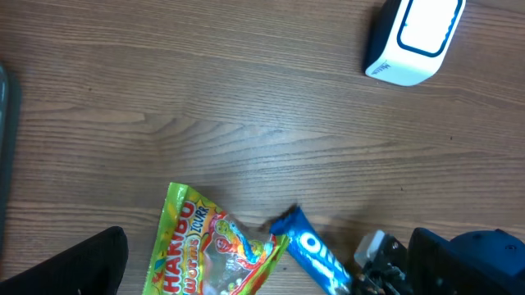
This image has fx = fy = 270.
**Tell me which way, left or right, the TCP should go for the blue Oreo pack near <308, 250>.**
right

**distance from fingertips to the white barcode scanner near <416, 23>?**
around 375 millimeters

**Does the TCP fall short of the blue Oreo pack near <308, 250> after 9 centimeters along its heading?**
yes

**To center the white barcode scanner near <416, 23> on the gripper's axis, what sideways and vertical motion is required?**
right: 198 millimeters; up: 68 millimeters

